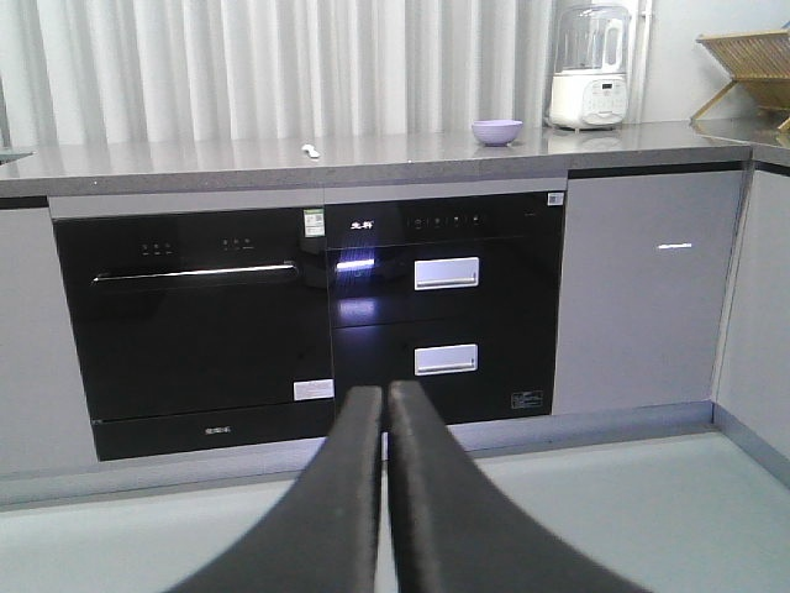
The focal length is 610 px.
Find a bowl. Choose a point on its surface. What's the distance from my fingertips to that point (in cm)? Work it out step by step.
Where the fingertips would meet: pixel (383, 422), depth ≈ 12.0 cm
Bowl: pixel (495, 132), depth ≈ 155.5 cm
Forward = object depth − fingertip depth = 155.5 − 12.0 = 143.5 cm
Right of the fingertips ≈ 28.8 cm
Down from the fingertips ≈ -37.9 cm
Distance = √(forward² + right² + down²) = √(143.5² + 28.8² + (-37.9)²) = 151.2 cm
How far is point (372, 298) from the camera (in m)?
1.487
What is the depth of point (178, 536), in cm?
142.2
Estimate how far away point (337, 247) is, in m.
1.431
